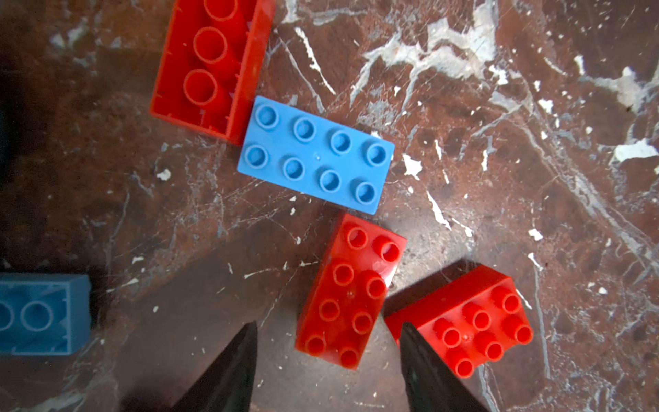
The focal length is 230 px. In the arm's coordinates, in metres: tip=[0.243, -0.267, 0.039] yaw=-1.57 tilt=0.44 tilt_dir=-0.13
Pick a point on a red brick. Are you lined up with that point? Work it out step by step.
Red brick: at (350, 290)
Spot straight below the gripper: (324, 324)
Offset right in the image ≈ 0.013 m
Offset up in the image ≈ 0.014 m
Image right, in the arm's axes = (cos(yaw), sin(yaw)) = (cos(-1.57), sin(-1.57)) = (0.001, -1.000)
Image up, in the arm's axes = (-sin(yaw), cos(yaw)) = (1.000, 0.001)
Move = offset right × image right + offset up × image up = 0.013 × (0.001, -1.000) + 0.014 × (1.000, 0.001) = (0.014, -0.013) m
Goal = tip + move = (0.243, -0.267) + (0.014, -0.013) = (0.257, -0.280) m
Length of the move = √(0.014² + (-0.013)²) = 0.019 m
Lined up (within 0.02 m)? 0.019 < 0.02, so yes
